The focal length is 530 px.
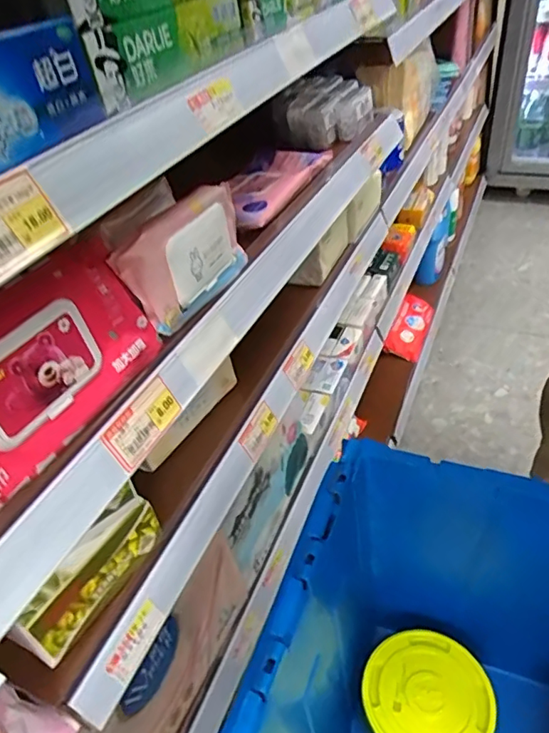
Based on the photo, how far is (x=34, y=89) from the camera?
0.289 metres

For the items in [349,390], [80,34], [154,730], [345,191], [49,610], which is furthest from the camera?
[349,390]

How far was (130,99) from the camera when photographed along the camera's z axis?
0.355m

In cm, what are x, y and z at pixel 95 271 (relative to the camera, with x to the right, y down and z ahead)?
(-12.7, -6.7, 37.8)

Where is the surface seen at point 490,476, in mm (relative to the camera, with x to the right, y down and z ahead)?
(212, 108, 519)

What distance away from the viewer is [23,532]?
32.3 centimetres

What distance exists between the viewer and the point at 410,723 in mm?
565

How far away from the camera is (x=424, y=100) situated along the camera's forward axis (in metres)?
1.298

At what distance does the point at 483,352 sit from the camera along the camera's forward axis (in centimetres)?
200.4

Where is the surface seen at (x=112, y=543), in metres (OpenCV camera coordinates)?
(-0.136, 0.149, 0.442)

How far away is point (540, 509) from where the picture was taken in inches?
20.07

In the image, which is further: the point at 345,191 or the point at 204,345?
the point at 345,191

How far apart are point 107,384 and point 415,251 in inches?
50.07

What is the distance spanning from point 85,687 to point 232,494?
0.735 feet

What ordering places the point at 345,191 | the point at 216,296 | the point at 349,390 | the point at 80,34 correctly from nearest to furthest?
the point at 80,34, the point at 216,296, the point at 345,191, the point at 349,390

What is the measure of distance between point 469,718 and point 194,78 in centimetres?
67.5

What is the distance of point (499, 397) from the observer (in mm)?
1797

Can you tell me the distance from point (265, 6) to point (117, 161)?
0.282 m

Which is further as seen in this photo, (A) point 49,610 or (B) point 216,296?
(B) point 216,296

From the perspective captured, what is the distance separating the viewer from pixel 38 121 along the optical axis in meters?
0.292

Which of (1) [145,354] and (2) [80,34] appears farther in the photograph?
(1) [145,354]

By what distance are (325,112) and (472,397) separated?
4.180 ft

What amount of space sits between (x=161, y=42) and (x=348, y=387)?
0.772 metres
